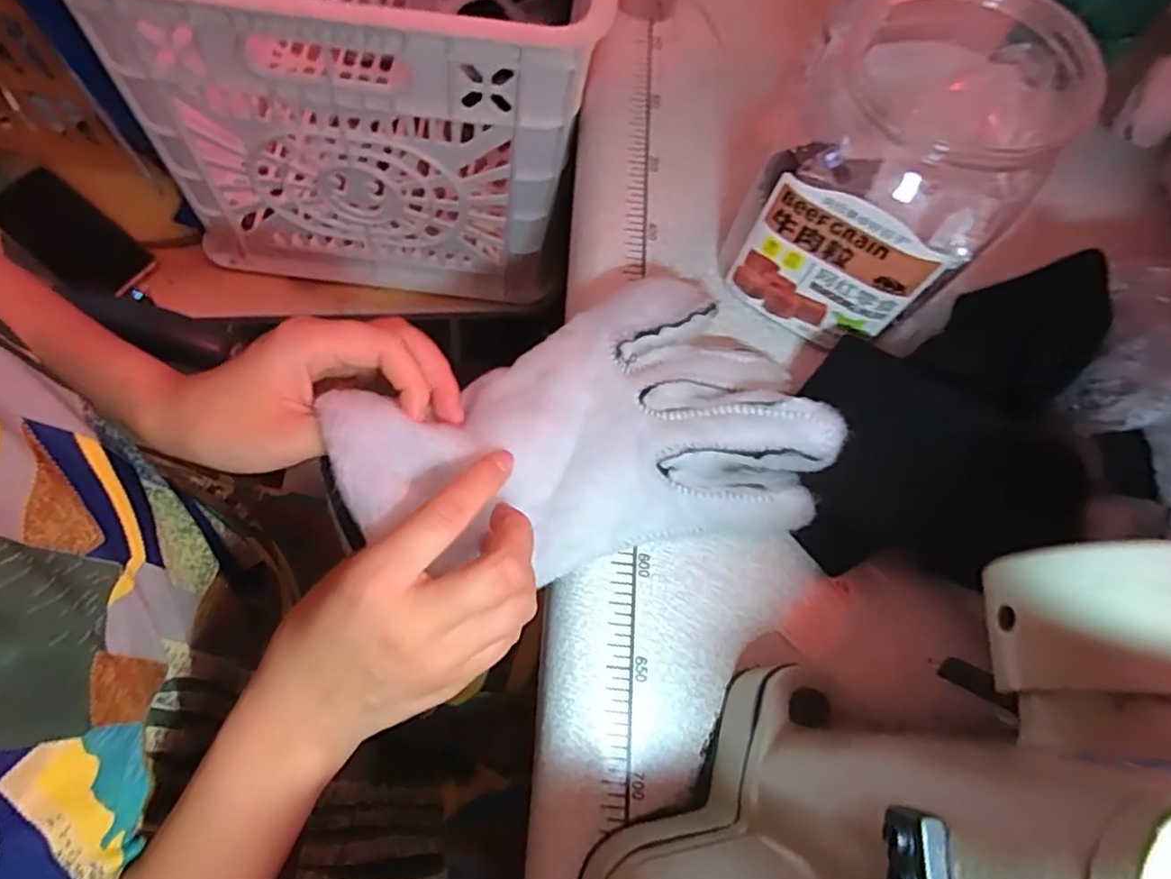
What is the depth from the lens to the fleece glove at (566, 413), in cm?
30.8
